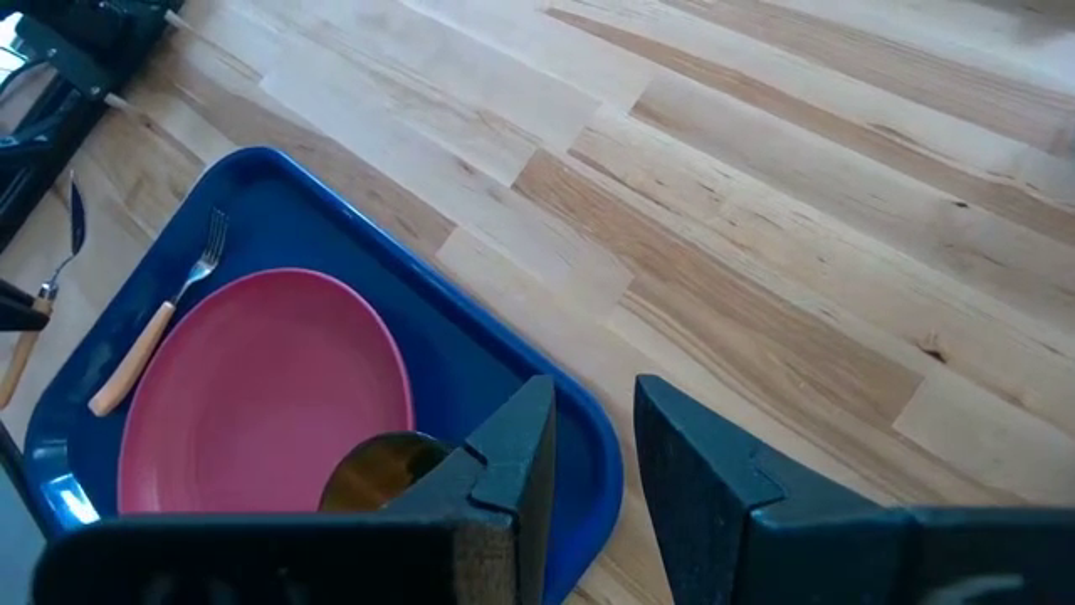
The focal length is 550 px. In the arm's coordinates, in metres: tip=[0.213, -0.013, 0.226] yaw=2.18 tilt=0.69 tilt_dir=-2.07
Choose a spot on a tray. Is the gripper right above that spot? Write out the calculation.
Tray: at (296, 227)
Spot straight below the gripper: (703, 427)
Offset right in the picture ≈ -0.326 m
Offset up in the picture ≈ 0.168 m
Picture right, in the arm's axes = (cos(yaw), sin(yaw)) = (cos(2.18), sin(2.18)) = (-0.572, 0.820)
Picture up, in the arm's axes = (-sin(yaw), cos(yaw)) = (-0.820, -0.572)
Move = offset right × picture right + offset up × picture up = -0.326 × (-0.572, 0.820) + 0.168 × (-0.820, -0.572) = (0.049, -0.363) m
Goal = tip + move = (0.213, -0.013) + (0.049, -0.363) = (0.262, -0.376) m
Length of the move = √(0.049² + (-0.363)²) = 0.366 m
Lined up (within 0.02 m)? 0.366 ≥ 0.02, so no
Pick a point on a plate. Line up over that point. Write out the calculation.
Plate: at (274, 385)
Spot straight below the gripper: (703, 427)
Offset right in the picture ≈ -0.323 m
Offset up in the picture ≈ 0.033 m
Picture right, in the arm's axes = (cos(yaw), sin(yaw)) = (cos(2.18), sin(2.18)) = (-0.572, 0.820)
Picture up, in the arm's axes = (-sin(yaw), cos(yaw)) = (-0.820, -0.572)
Move = offset right × picture right + offset up × picture up = -0.323 × (-0.572, 0.820) + 0.033 × (-0.820, -0.572) = (0.158, -0.284) m
Goal = tip + move = (0.213, -0.013) + (0.158, -0.284) = (0.371, -0.297) m
Length of the move = √(0.158² + (-0.284)²) = 0.325 m
Already lined up (within 0.02 m)? 0.325 ≥ 0.02, so no
